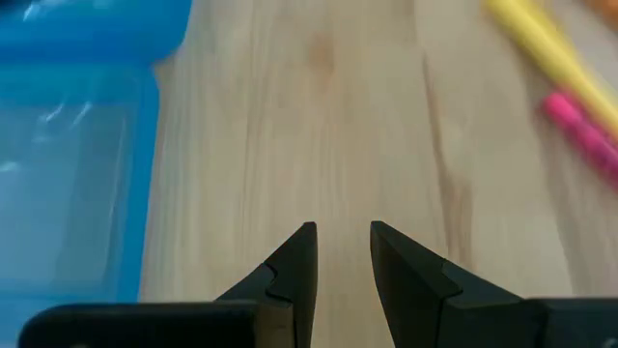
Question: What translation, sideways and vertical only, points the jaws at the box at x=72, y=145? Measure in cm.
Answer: 13.7 to the left; 1.5 up

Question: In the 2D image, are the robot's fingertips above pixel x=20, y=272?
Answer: yes

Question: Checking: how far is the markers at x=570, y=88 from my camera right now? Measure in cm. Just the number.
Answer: 14.1

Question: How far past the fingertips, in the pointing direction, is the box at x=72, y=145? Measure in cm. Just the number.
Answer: 6.4

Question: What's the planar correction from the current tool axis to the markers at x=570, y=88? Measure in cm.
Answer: 10.8 to the right; 4.5 up

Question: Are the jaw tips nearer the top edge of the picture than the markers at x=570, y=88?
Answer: no

